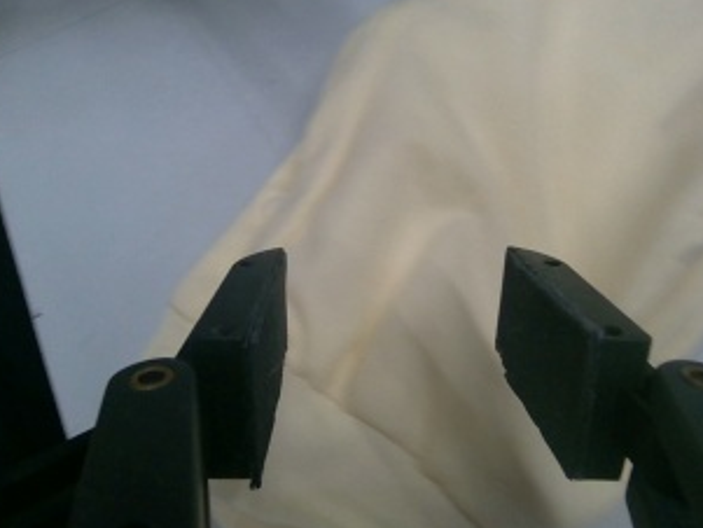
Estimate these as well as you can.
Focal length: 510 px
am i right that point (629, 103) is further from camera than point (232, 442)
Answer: yes
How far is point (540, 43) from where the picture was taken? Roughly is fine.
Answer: Point (540, 43) sits about 20 cm away.
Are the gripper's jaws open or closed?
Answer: Open
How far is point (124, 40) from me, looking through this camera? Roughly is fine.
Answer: 25 cm from the camera.
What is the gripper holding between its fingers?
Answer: The gripper isn't holding anything; there is a gap between its fingers.
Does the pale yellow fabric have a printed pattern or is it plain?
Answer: Plain, with no visible print
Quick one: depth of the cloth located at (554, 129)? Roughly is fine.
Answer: Somewhere near 18 cm.
